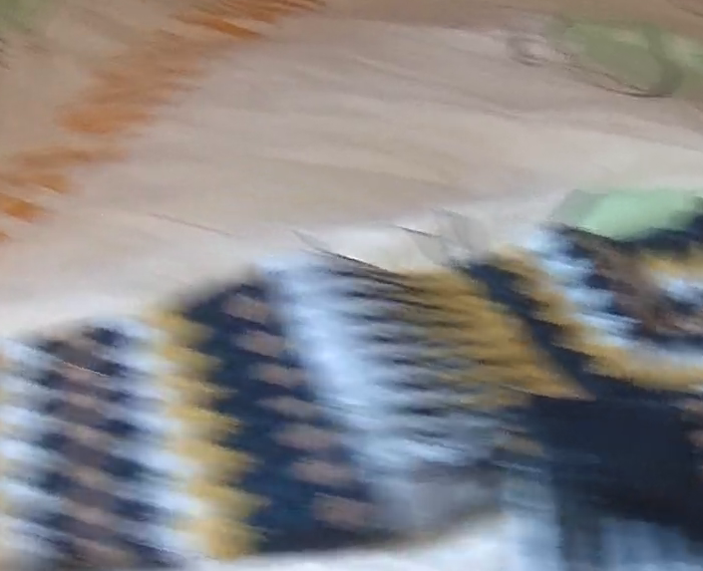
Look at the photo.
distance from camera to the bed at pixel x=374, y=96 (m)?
0.485m from the camera.

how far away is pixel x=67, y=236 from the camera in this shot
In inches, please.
Roughly 13.1in.

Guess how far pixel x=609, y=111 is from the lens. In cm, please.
49.0cm.

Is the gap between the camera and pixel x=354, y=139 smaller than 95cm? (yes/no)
Yes.

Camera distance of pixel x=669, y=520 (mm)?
About 188mm.

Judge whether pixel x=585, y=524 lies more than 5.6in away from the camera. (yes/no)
Yes.

